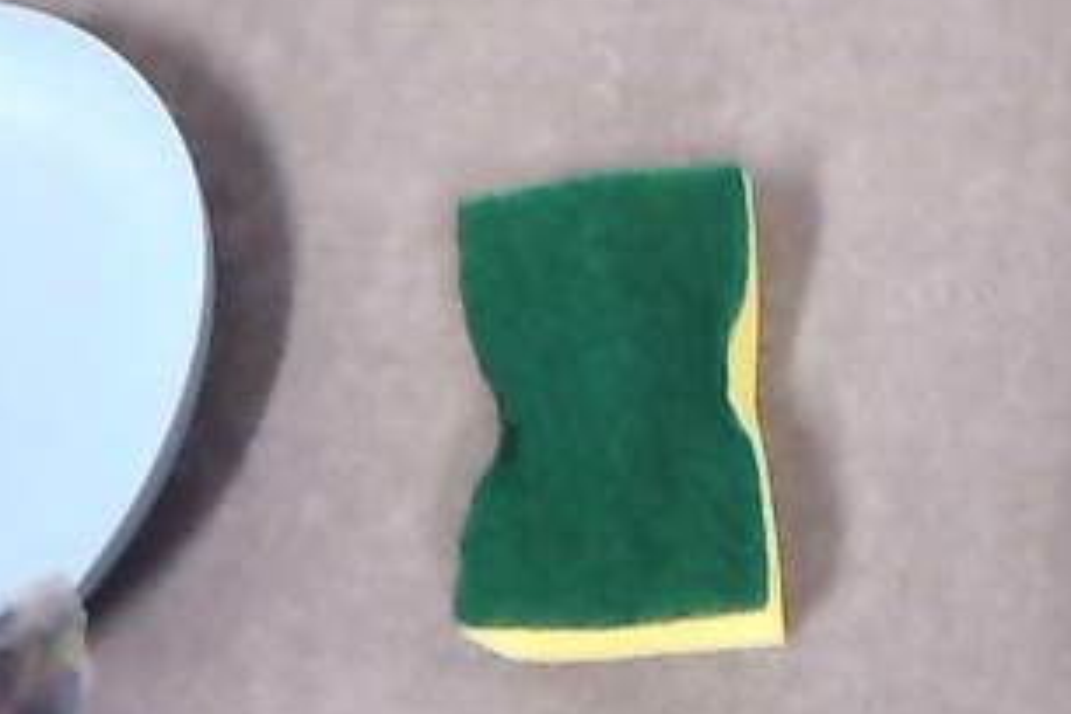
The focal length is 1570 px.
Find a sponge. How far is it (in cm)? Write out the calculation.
Position in the image: (624, 519)
Endpoints: (587, 180), (622, 655)
Apparent span = √((622 - 587)² + (655 - 180)²) = 476 px
Actual span ≈ 10.2 cm
Depth = focal length · actual span / apparent span = 1570 · 10.2 / 476 = 33.6 cm
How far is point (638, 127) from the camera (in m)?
0.390
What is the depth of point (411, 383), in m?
0.383
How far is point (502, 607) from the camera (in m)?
0.323
